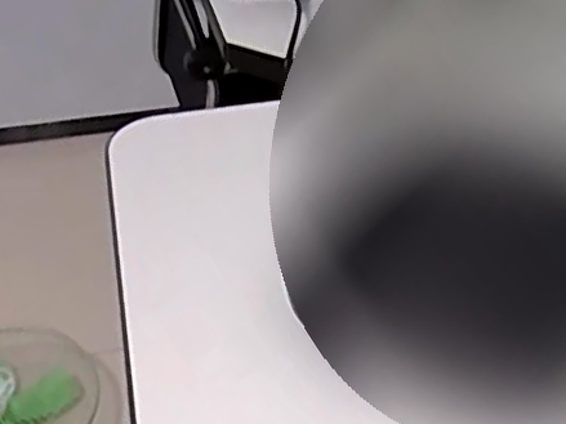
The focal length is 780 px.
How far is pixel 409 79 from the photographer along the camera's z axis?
508 millimetres

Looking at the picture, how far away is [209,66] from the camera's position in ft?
2.900

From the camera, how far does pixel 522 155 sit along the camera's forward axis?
41.7 cm

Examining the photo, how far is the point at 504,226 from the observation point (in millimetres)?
410

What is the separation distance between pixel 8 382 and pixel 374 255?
0.937 m

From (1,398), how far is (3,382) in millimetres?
25

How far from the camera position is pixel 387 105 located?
0.504 m

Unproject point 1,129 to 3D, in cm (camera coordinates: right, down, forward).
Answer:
(-61.7, -18.2, 175.1)

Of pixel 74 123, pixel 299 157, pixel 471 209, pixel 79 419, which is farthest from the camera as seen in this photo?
pixel 74 123

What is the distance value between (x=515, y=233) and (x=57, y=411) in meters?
0.996

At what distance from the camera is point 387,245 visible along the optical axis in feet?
1.377

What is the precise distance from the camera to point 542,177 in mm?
415

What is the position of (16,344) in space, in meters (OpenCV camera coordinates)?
(-0.456, 0.227, 1.359)

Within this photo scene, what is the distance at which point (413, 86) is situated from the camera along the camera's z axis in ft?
1.665

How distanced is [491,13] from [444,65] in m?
0.048

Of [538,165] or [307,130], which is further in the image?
[307,130]

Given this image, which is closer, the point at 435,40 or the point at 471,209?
the point at 471,209

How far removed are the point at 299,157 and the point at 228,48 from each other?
254 millimetres

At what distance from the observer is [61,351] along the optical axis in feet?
4.557

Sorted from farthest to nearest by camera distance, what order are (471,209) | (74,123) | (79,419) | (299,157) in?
1. (74,123)
2. (79,419)
3. (299,157)
4. (471,209)

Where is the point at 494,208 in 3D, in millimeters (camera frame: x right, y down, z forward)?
(113, -2, 412)

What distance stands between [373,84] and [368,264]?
0.144m

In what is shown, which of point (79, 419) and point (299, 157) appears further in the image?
point (79, 419)
